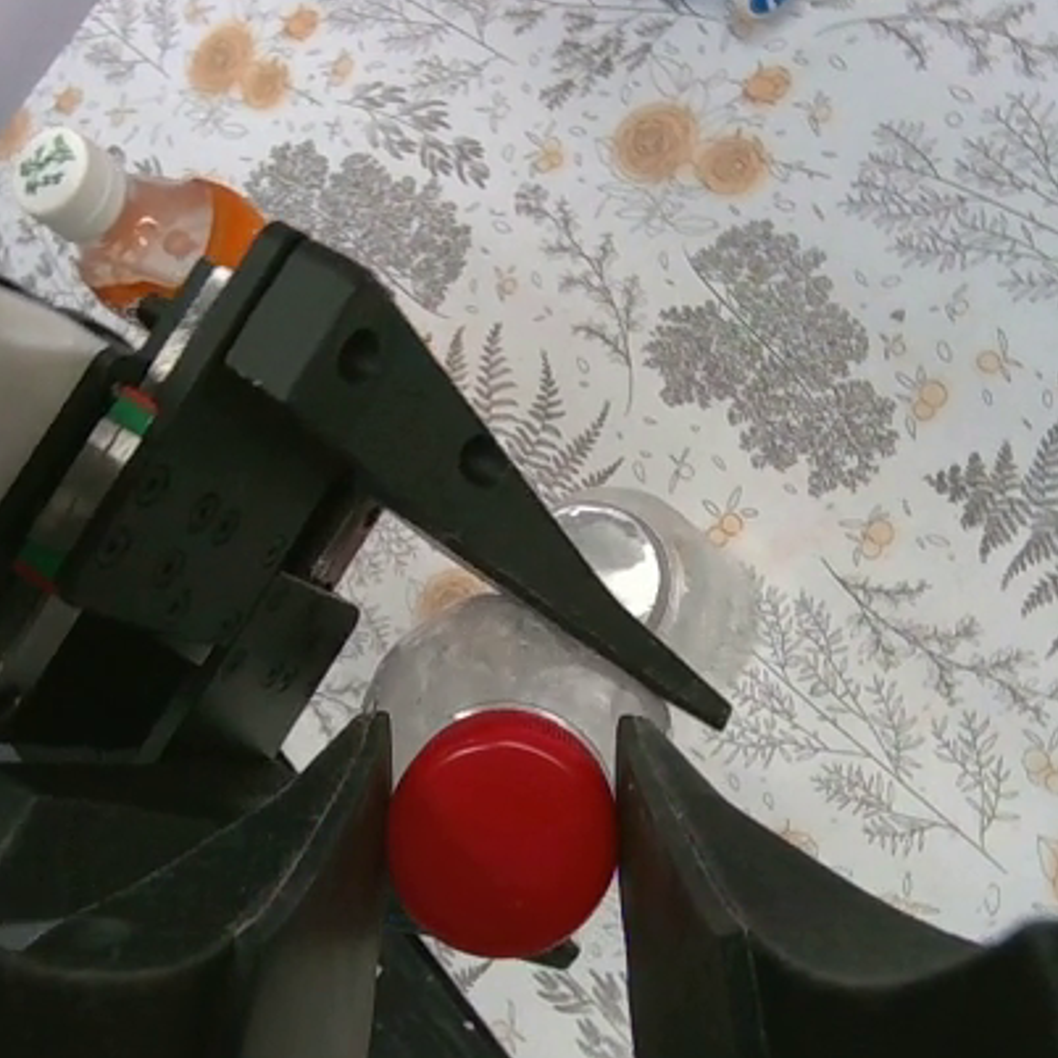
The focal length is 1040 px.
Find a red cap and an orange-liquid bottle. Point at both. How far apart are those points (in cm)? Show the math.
Red cap: at (501, 817), depth ≈ 13.3 cm
Orange-liquid bottle: at (138, 230), depth ≈ 32.8 cm
Difference across the image ≈ 18.9 cm
Depth difference = 32.8 - 13.3 = 19.5 cm
Straight-line distance = √(difference across the image² + depth difference²) = √(18.9² + 19.5²) = 27.2 cm
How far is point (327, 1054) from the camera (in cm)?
9.1
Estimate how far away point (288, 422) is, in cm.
16.5
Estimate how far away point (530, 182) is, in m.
0.504
